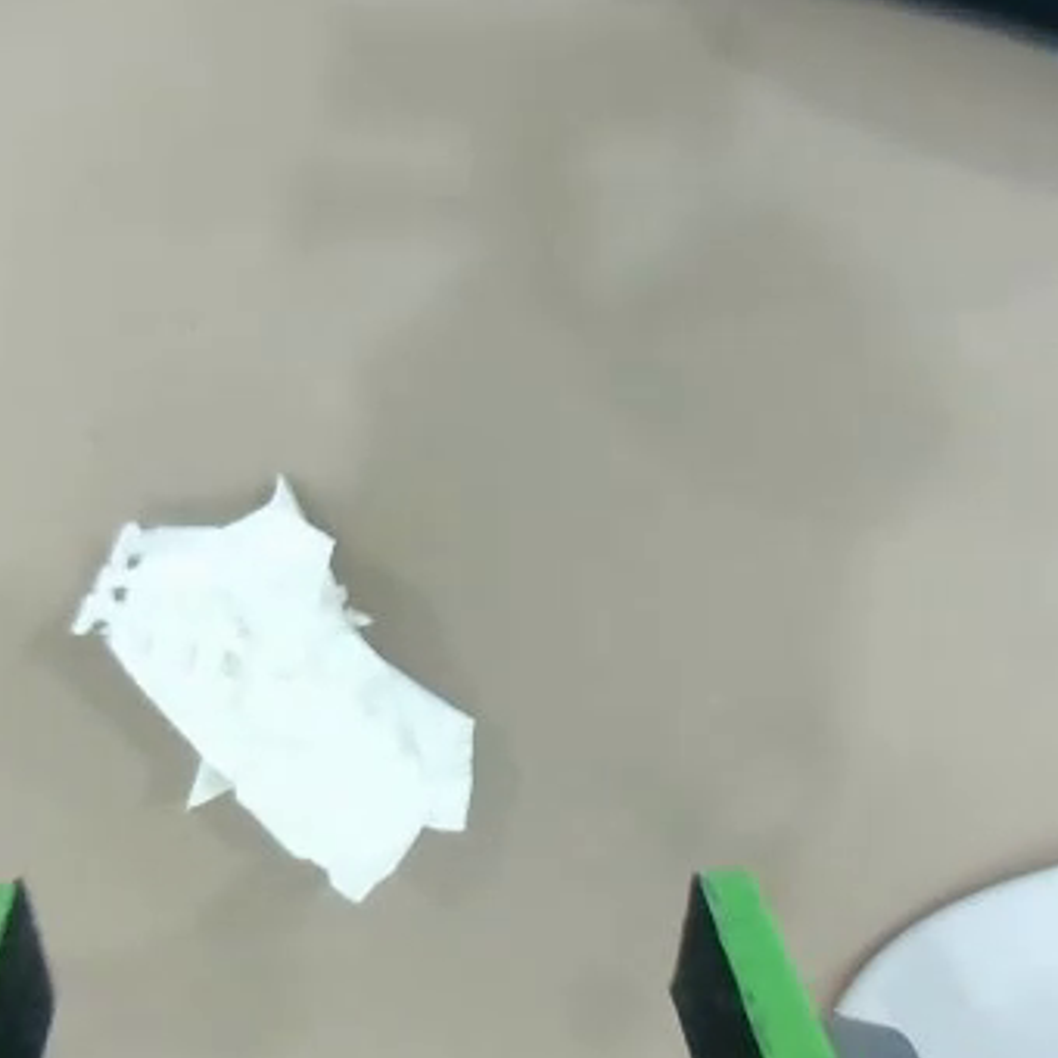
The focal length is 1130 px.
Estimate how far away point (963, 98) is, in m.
0.20
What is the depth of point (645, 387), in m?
0.22
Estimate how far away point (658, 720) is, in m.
0.24
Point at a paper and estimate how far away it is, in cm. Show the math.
Location: (228, 623)
Endpoints: (150, 531), (404, 858)
Apparent size = √((404 - 150)² + (858 - 531)²) = 414 px
Actual size ≈ 8.5 cm
Depth = focal length × actual size / apparent size = 1130 × 8.5 / 414 = 23.2 cm
